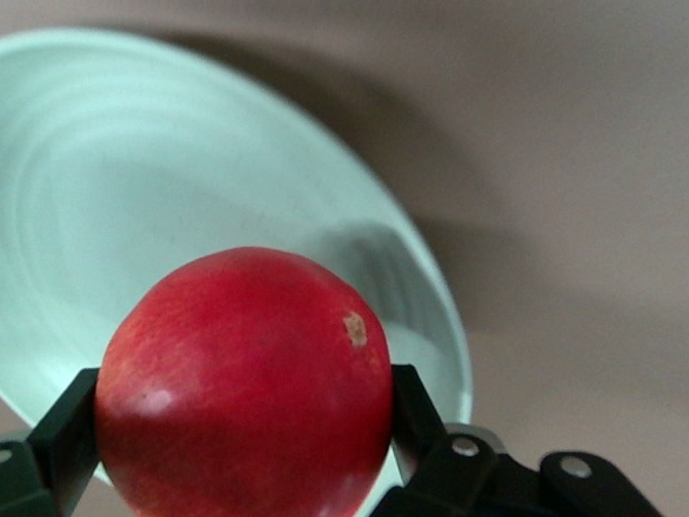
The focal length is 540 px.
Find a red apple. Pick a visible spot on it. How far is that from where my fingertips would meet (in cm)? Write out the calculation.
Where the fingertips would meet: pixel (249, 382), depth ≈ 16.4 cm
Red apple: pixel (243, 403), depth ≈ 11.1 cm
Forward = object depth - fingertip depth = 11.1 - 16.4 = -5.3 cm
Right of the fingertips ≈ 0.2 cm
Down from the fingertips ≈ -1.5 cm
Distance = √(forward² + right² + down²) = √((-5.3)² + 0.2² + (-1.5)²) = 5.5 cm
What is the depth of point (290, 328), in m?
0.118
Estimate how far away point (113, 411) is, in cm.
12.1
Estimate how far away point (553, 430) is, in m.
0.182
